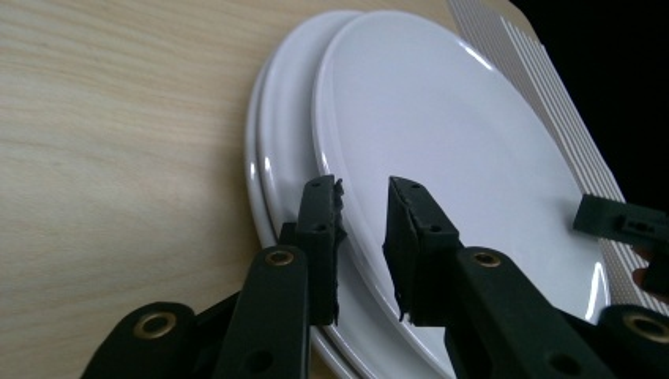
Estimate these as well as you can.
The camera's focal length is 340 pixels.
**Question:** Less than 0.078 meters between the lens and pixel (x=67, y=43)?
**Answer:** no

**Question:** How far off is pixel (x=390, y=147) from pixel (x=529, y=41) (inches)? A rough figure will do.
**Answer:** about 19 inches

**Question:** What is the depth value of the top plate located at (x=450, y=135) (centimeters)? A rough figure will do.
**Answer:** about 21 centimeters

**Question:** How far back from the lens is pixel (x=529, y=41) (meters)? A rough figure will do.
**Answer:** about 0.52 meters

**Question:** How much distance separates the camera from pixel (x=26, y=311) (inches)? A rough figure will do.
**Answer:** about 3 inches

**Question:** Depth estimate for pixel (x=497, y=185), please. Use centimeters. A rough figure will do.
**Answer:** about 21 centimeters

